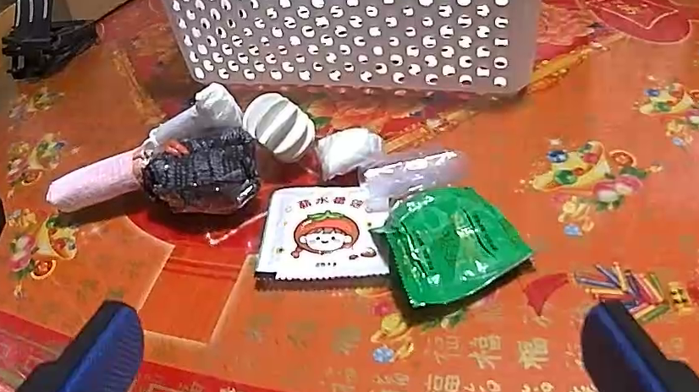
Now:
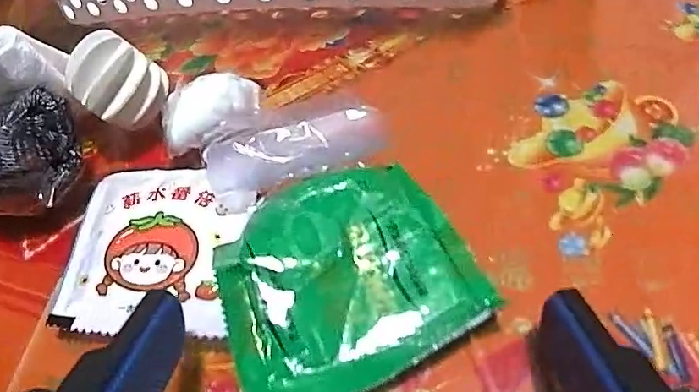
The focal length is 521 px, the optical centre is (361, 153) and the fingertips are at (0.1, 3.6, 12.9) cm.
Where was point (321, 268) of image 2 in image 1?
[441, 235]
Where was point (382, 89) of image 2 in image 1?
[454, 143]
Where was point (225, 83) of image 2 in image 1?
[365, 135]
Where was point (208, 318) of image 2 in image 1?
[374, 266]
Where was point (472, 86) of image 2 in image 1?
[507, 143]
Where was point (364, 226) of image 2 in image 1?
[460, 215]
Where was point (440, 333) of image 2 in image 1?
[505, 269]
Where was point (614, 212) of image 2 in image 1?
[595, 214]
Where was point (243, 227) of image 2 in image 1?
[386, 217]
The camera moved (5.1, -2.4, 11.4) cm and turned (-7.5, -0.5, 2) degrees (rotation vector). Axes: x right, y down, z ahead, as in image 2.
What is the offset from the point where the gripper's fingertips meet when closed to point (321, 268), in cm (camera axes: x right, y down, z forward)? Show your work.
Same point in image 1: (441, 235)
Lens distortion: small
Corrected for the turn = (441, 235) rotated by (7.5, 0.5, -2) degrees = (446, 163)
Parallax in x = 446 − 321 = 125 px
Pixels from centre = 446 − 361 = 85 px
Depth = (focal length × move right − pixels from centre × move ahead) ÷ parallax = (521 × 5.1 − 85 × 11.4) ÷ 125 = (2657.1 − 969) ÷ 125 = 1688.1 ÷ 125 = 13.5 cm
Right of the camera = (x − centre x) × depth ÷ focal length = (321 − 361) × 13.5 ÷ 521 = -1.0 cm
Down from the camera = (y − centre y) × depth ÷ focal length = (268 − 153) × 13.5 ÷ 521 = 3.0 cm
From the fingertips = (right, down, depth) − fingertips = (-1.0, 3.0, 13.5) − (0.1, 3.6, 12.9) = (-1.1, -0.6, 0.6) cm
Between the fingers? maybe
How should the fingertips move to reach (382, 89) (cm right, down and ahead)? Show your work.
Same point in image 1: (454, 143)
Lens distortion: small
Corrected for the turn = (454, 143) rotated by (7.5, 0.5, -2) degrees = (458, 71)
Parallax in x = 458 − 382 = 76 px
Pixels from centre = 458 − 361 = 97 px
Depth = (focal length × move right − pixels from centre × move ahead) ÷ parallax = (521 × 5.1 − 97 × 11.4) ÷ 76 = (2657.1 − 1105.8) ÷ 76 = 1551.3 ÷ 76 = 20.4 cm
Right of the camera = (x − centre x) × depth ÷ focal length = (382 − 361) × 20.4 ÷ 521 = 0.8 cm
Down from the camera = (y − centre y) × depth ÷ focal length = (89 − 153) × 20.4 ÷ 521 = -2.5 cm
From the fingertips = (right, down, depth) − fingertips = (0.8, -2.5, 20.4) − (0.1, 3.6, 12.9) = (0.7, -6.1, 7.5) cm
Between the fingers? no
